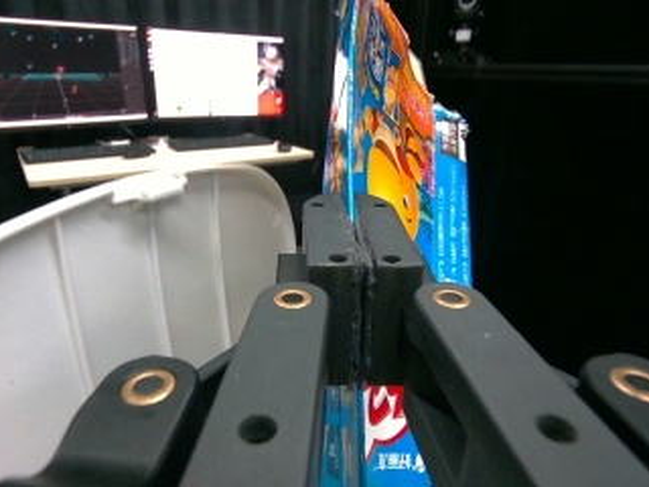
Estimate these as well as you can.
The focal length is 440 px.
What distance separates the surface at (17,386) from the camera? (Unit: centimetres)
11.8 cm
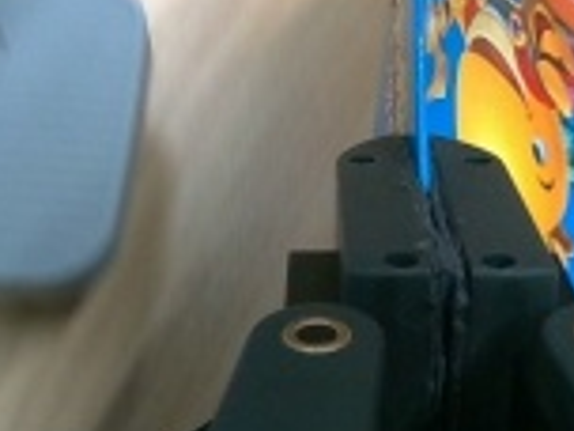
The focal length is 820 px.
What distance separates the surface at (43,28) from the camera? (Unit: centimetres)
17.2 cm
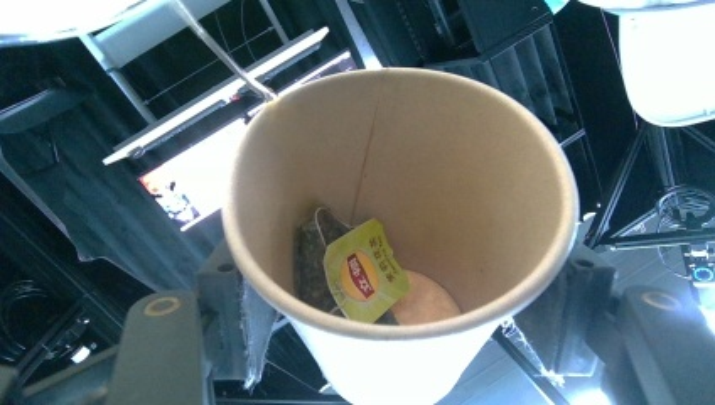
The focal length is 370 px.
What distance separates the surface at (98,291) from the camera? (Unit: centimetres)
115.2 cm
